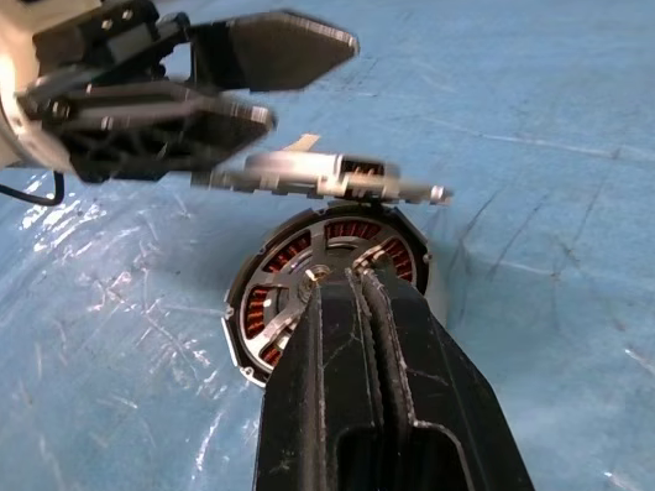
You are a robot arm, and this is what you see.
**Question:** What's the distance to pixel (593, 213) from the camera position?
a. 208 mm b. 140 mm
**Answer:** a. 208 mm

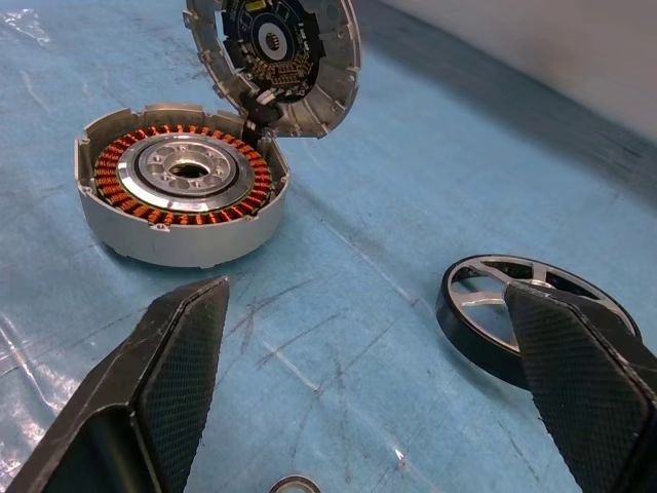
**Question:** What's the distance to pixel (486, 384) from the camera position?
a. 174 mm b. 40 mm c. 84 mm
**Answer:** a. 174 mm

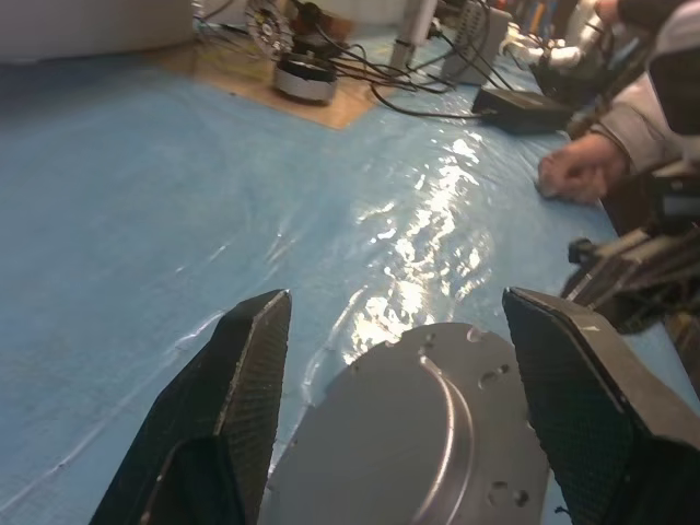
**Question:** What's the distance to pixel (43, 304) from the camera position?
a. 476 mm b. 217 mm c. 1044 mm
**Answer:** b. 217 mm

